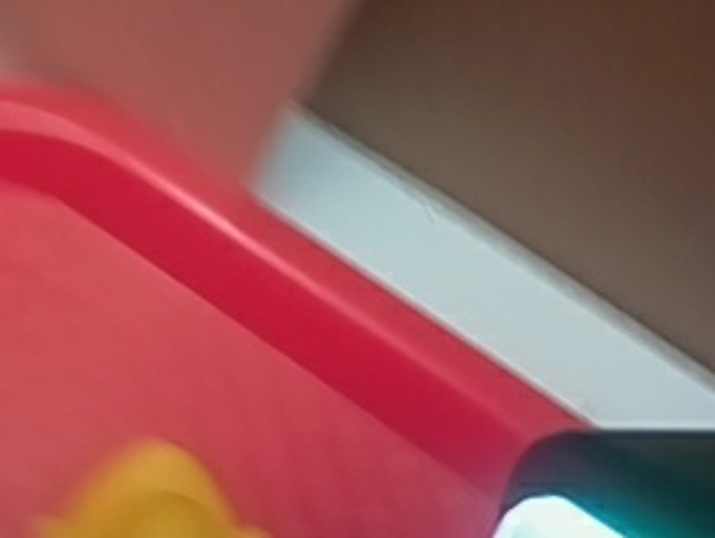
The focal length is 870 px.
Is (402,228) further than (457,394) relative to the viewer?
Yes

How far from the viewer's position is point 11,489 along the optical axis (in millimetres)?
147

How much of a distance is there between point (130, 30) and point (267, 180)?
0.06 meters

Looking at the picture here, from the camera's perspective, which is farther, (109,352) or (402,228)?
(402,228)

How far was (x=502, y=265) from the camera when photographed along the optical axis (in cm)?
21.6

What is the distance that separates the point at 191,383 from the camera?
168mm

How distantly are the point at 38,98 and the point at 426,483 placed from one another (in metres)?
0.11

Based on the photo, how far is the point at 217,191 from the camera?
0.17 metres

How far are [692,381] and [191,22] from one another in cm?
14.2

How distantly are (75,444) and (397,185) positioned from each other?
100mm

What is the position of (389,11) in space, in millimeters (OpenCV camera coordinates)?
(7, -53, 185)

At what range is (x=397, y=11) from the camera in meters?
0.18

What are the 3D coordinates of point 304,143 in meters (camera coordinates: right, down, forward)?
(-0.012, -0.030, 0.212)

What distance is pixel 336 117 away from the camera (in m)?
0.21

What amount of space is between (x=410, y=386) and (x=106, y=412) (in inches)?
2.27

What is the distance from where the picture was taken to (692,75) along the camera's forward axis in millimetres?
169

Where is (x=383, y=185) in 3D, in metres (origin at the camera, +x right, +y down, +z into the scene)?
(0.007, -0.020, 0.214)

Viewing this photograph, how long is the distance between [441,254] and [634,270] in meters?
0.04

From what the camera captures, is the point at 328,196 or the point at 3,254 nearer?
the point at 3,254

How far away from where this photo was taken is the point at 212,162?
17.2 cm

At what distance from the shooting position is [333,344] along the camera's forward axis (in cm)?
17.4
